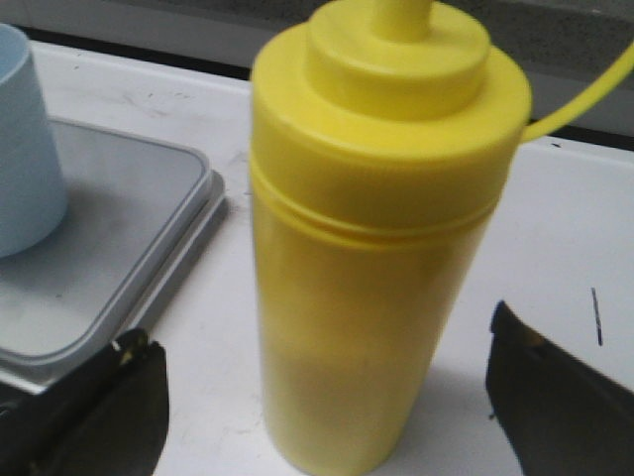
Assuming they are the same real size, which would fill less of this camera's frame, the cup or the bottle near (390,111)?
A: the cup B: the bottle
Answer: A
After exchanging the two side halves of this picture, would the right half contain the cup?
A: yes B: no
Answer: A
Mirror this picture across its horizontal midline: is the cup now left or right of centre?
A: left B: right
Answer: A
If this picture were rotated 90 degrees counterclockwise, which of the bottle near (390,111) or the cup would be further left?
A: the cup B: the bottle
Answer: B
